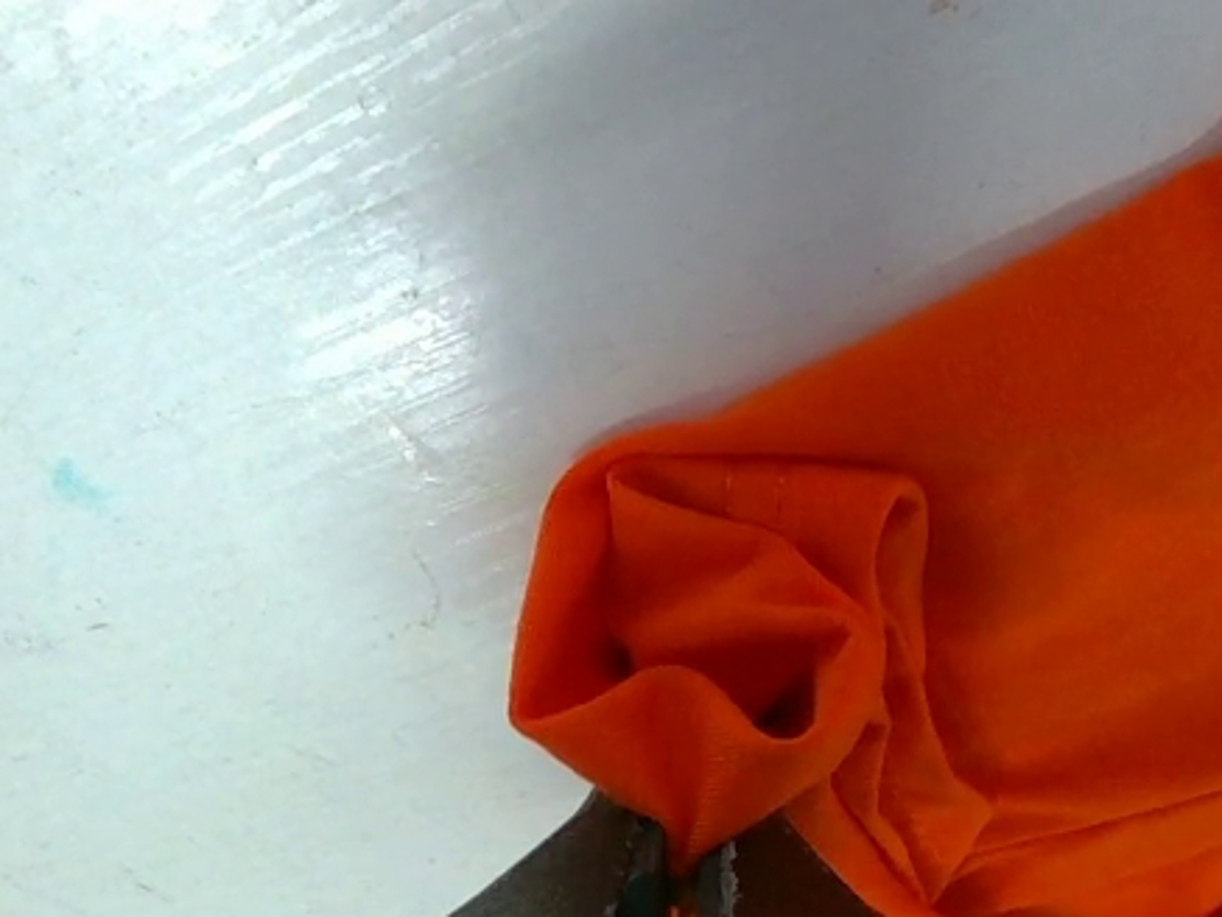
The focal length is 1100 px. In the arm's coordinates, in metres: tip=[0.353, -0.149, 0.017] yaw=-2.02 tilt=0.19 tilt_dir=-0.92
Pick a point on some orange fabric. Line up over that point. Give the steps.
Orange fabric: at (1164, 608)
Where the gripper would land: (702, 723)
Error right in the picture ≈ 0.061 m
Error up in the picture ≈ 0.019 m
Picture right, in the arm's axes = (cos(yaw), sin(yaw)) = (cos(-2.02), sin(-2.02)) = (-0.434, -0.901)
Picture up, in the arm's axes = (-sin(yaw), cos(yaw)) = (0.901, -0.434)
Move = error right · picture right + error up · picture up = 0.061 · (-0.434, -0.901) + 0.019 · (0.901, -0.434) = (-0.009, -0.063) m
New position = tip + move = (0.353, -0.149) + (-0.009, -0.063) = (0.344, -0.212) m
Distance to move = √((-0.009)² + (-0.063)²) = 0.064 m
Lined up before the move (within 0.02 m)? 0.064 ≥ 0.02, so no
